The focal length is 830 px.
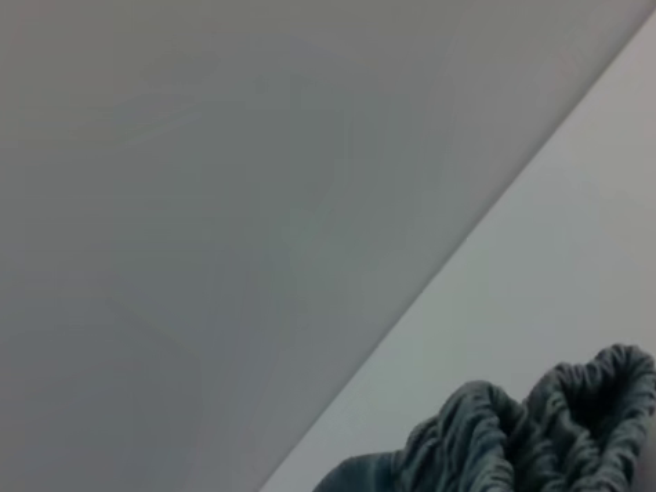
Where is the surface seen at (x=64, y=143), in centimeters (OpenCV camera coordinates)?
(-12.0, -4.7, 38.0)

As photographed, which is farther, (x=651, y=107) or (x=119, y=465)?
(x=119, y=465)

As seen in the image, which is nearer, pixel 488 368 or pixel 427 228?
pixel 488 368

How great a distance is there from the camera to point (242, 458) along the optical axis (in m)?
0.478

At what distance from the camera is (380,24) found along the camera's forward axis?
15.62 inches

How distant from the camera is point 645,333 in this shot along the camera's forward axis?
30.0cm

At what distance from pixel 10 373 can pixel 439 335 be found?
217 millimetres

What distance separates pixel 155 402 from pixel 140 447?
0.030 metres

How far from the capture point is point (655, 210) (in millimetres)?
332

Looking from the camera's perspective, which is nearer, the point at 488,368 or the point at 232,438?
the point at 488,368

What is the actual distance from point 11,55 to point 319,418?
0.809 ft

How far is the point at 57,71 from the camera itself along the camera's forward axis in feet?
1.202

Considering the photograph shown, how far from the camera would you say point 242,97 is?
393 millimetres

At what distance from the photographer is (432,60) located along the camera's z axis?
0.412m

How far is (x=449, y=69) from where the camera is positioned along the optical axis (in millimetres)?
416

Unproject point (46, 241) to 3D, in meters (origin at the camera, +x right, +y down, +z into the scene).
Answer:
(-0.134, -0.002, 0.397)

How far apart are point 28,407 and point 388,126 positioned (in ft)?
0.771

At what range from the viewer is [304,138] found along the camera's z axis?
0.409 metres

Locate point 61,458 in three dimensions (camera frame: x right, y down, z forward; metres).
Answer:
(-0.144, 0.115, 0.450)

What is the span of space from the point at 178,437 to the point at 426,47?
246 mm

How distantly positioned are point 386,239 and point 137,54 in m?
0.159
